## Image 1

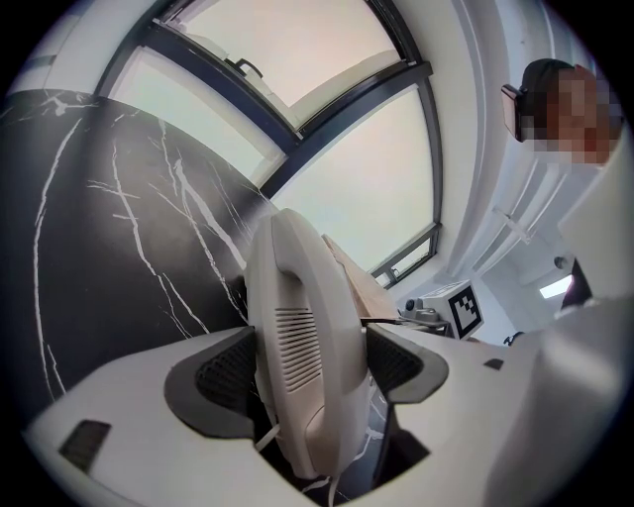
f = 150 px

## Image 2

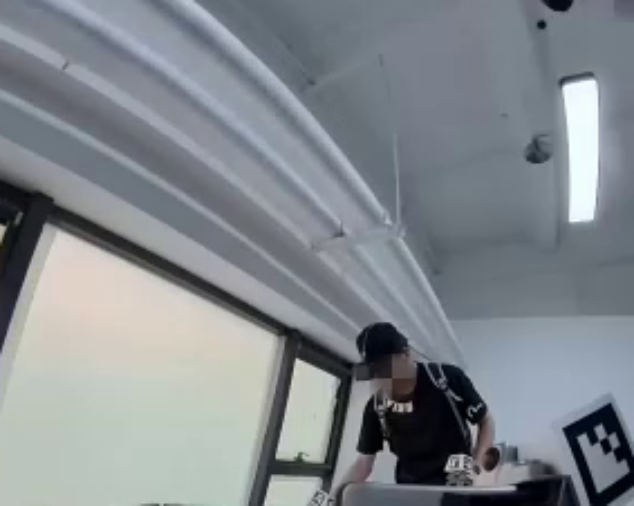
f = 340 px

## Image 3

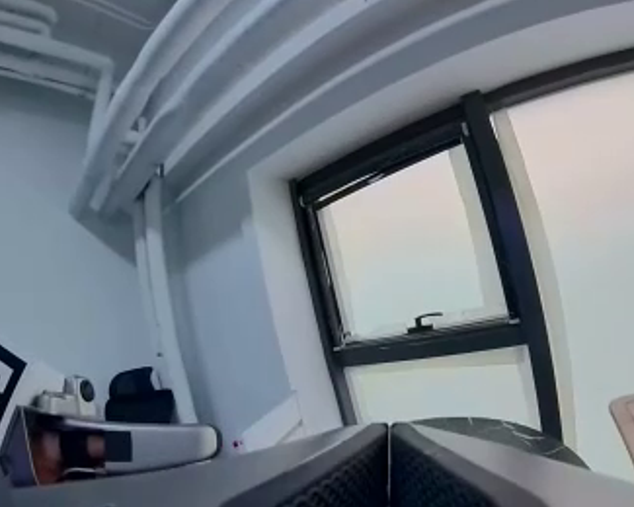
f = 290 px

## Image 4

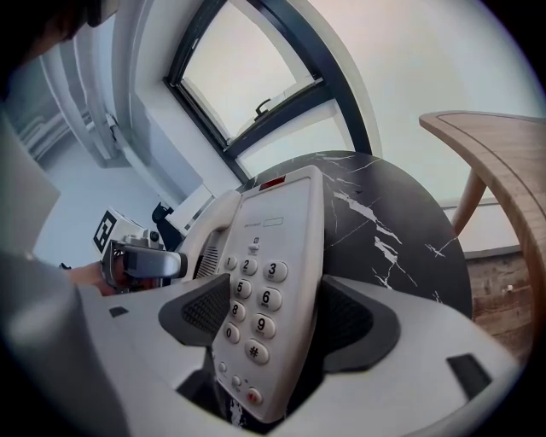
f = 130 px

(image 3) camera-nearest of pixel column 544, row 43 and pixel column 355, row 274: Pixel column 544, row 43
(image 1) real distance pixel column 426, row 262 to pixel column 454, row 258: 46.8 cm
